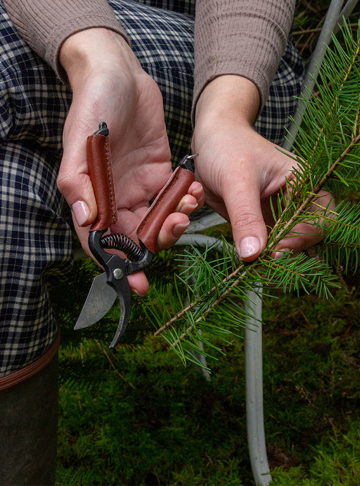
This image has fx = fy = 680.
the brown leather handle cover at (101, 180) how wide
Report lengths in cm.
Something like 1.7 centimeters.
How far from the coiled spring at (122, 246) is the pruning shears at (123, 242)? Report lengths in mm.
It comes to 3 millimeters.
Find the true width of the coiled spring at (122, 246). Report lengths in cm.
That'd be about 1.3 centimeters.
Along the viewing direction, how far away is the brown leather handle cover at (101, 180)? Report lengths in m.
About 0.523 meters.
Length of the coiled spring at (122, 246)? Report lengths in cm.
Somewhere around 3.5 centimeters.
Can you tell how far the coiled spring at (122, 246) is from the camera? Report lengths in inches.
It's about 20.8 inches away.
